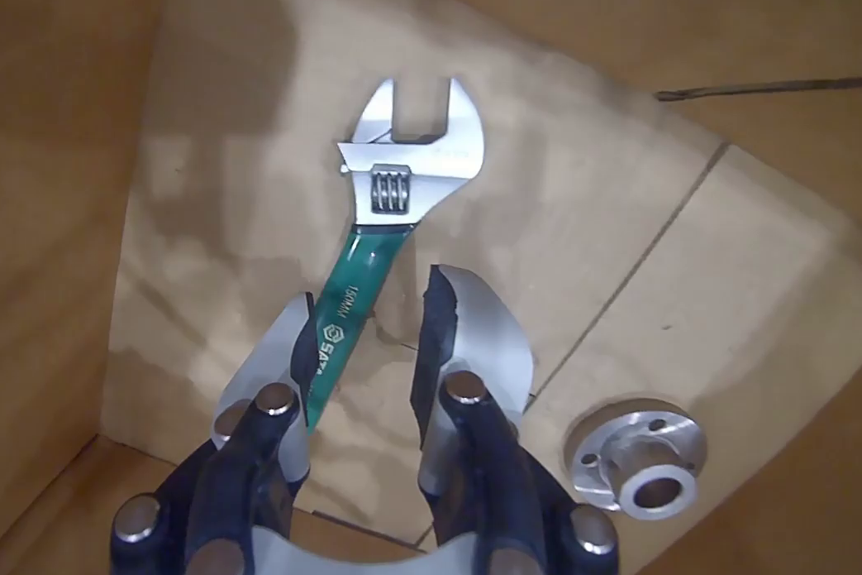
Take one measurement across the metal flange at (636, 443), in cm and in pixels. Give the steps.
Physical size ≈ 4.7 cm
Opposite edges: (619, 511), (648, 398)
Size in the image = √((648 - 619)² + (511 - 398)²) = 117 px
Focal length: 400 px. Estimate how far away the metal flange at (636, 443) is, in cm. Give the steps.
Distance from the camera = focal length · physical size / size in the image = 400 · 4.7 / 117 = 16.1 cm
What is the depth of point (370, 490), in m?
0.194
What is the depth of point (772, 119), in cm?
8.9
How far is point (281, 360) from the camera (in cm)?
9.9
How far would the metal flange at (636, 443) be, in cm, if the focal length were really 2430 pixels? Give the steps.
Distance from the camera = focal length · physical size / size in the image = 2430 · 4.7 / 117 = 97.6 cm
